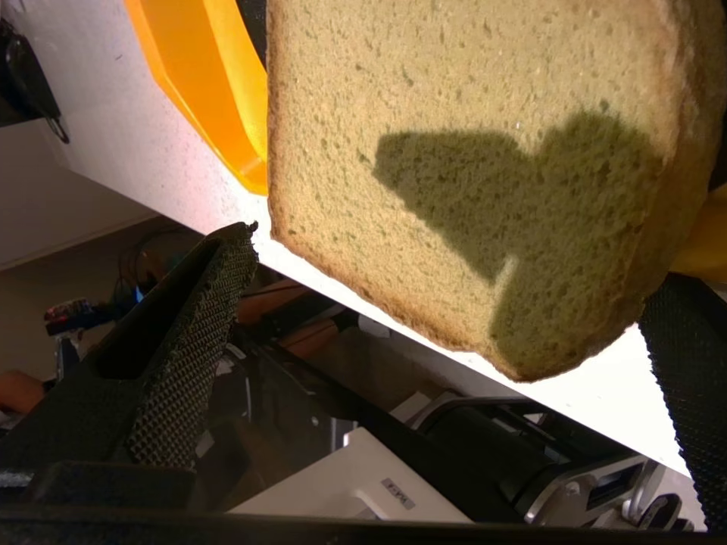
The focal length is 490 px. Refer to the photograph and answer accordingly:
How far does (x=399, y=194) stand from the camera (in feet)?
0.449

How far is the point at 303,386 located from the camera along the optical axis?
1.910 ft

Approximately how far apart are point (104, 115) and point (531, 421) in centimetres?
62.9

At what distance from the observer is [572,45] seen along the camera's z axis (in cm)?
8.4

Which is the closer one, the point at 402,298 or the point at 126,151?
the point at 402,298

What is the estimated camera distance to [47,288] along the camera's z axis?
191.1 cm

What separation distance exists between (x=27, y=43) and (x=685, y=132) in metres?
0.914

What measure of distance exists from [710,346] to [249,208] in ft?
0.941

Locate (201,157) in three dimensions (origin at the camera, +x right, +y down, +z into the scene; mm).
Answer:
(-118, -84, 365)

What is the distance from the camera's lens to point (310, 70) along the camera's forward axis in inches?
5.97

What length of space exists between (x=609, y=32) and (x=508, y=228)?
0.144ft

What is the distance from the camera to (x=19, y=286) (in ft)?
6.124

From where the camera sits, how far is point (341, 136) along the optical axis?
0.493ft

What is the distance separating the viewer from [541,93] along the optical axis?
0.093 meters

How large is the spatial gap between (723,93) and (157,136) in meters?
0.435

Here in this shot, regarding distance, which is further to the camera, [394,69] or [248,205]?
[248,205]

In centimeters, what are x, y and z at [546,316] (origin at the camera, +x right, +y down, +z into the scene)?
(4.1, 1.0, 10.8)

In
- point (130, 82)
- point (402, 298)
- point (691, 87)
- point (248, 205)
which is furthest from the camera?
point (130, 82)

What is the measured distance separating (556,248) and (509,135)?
26 mm

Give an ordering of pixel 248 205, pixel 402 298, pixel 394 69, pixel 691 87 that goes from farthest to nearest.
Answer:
pixel 248 205 → pixel 402 298 → pixel 394 69 → pixel 691 87

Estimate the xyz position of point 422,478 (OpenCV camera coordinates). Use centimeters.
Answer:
(5.6, 19.7, 46.5)

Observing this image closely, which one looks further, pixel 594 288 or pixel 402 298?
pixel 402 298

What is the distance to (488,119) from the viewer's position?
105 millimetres
